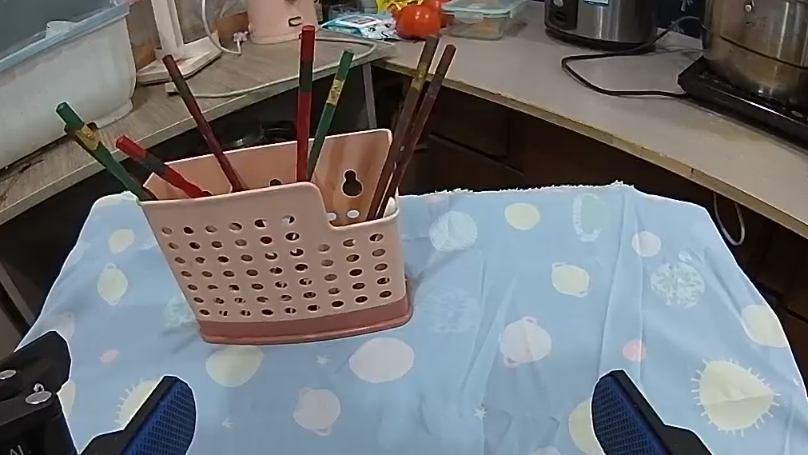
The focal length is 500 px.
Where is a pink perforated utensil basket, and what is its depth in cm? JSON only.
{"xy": [260, 260], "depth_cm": 34.6}
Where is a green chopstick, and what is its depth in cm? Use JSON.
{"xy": [73, 126], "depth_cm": 25.2}
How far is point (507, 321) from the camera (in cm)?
38.6
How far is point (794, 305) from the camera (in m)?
0.554
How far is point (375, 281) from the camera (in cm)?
37.3
